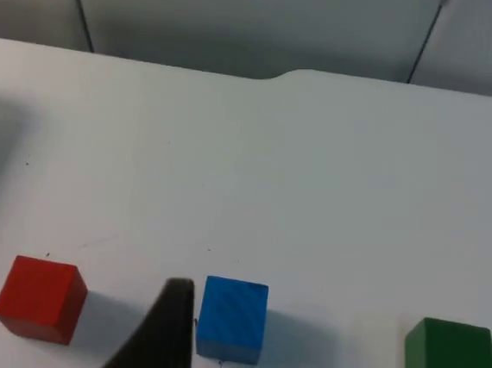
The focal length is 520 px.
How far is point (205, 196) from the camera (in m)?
0.52
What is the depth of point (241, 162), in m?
0.54
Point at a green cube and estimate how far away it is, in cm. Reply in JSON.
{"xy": [437, 344], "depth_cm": 38.4}
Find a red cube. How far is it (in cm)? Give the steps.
Position in the image: (44, 292)
Edge pixels: (4, 286), (80, 311)
Apparent span = sqrt((80 - 4)**2 + (311 - 286)**2) = 80 px
Physical span ~ 6.4 cm
Distance = focal length * physical span / apparent span = 520 * 6.4 / 80 = 41.6 cm
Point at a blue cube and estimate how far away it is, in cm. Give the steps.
Position in the image: (231, 320)
Edge pixels: (200, 315), (264, 326)
Apparent span = sqrt((264 - 200)**2 + (326 - 315)**2) = 65 px
Physical span ~ 4.8 cm
Distance = focal length * physical span / apparent span = 520 * 4.8 / 65 = 38.4 cm
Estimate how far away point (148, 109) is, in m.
0.58
